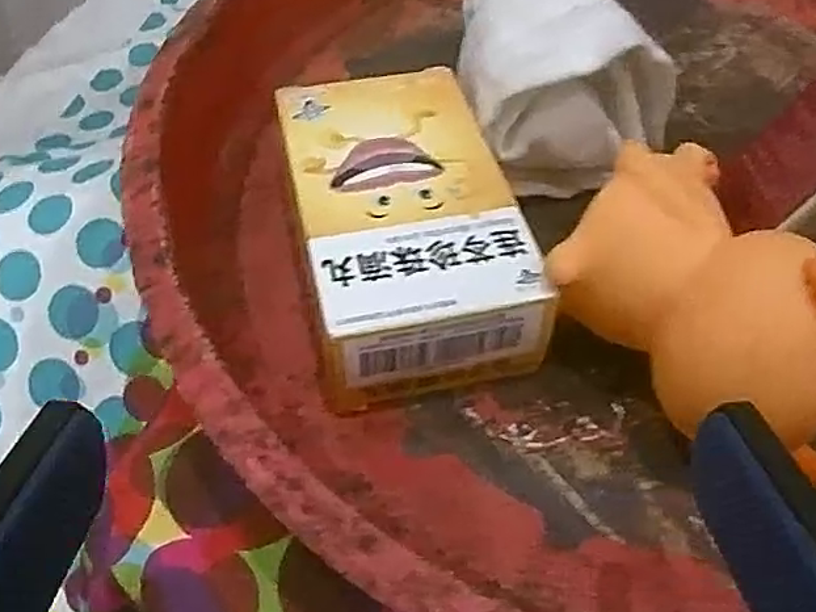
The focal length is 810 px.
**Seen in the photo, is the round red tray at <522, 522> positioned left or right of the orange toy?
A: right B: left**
B

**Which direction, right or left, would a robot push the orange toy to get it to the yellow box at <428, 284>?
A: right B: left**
B

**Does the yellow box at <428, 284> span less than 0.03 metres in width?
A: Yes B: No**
B

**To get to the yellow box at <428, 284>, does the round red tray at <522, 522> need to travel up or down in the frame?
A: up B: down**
A

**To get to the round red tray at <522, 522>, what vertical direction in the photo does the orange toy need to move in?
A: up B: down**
B

